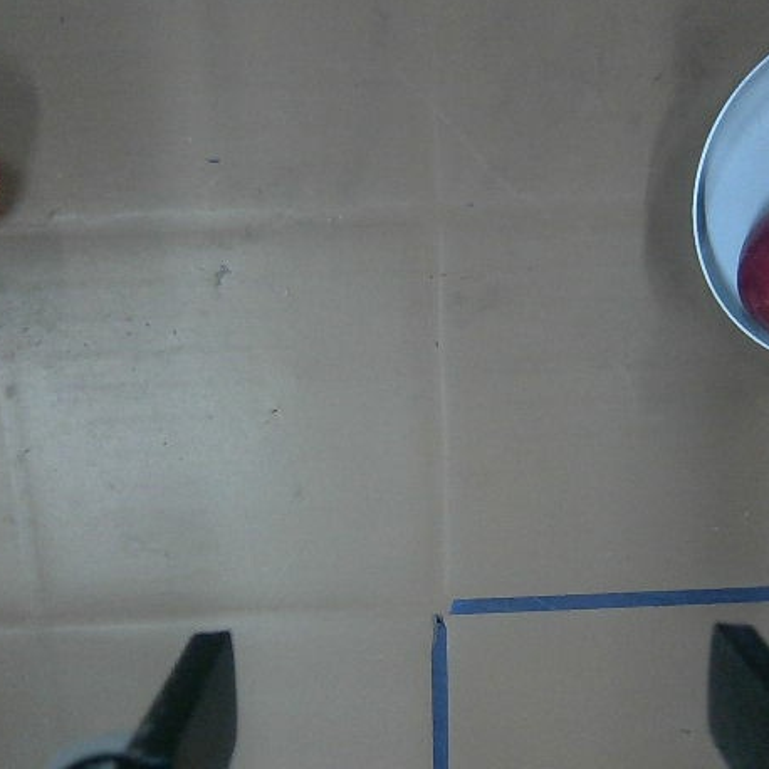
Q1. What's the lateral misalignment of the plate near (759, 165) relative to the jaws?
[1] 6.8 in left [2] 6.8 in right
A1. [2] 6.8 in right

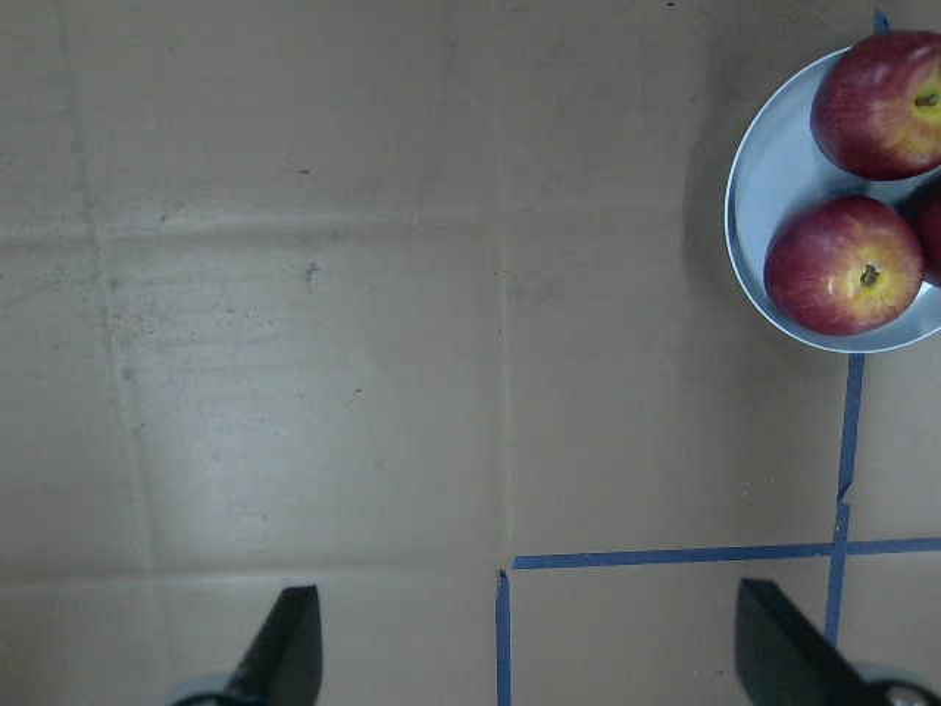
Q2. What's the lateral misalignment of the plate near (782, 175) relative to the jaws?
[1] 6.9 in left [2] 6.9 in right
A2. [2] 6.9 in right

